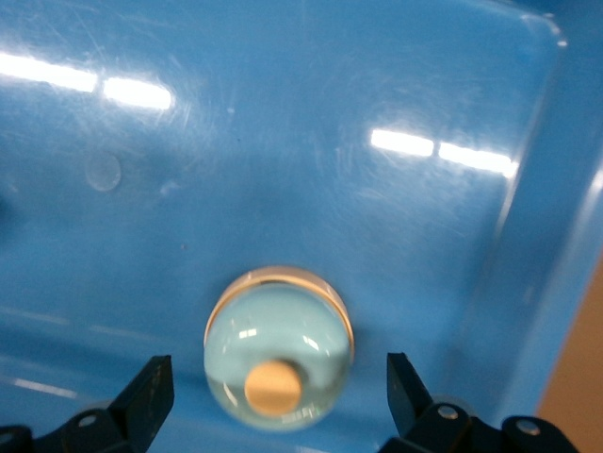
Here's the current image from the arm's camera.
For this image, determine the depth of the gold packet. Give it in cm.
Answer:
No gold packet in this image
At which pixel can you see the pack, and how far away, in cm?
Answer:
Not in the image
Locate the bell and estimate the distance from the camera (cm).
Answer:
(278, 349), 12.6 cm
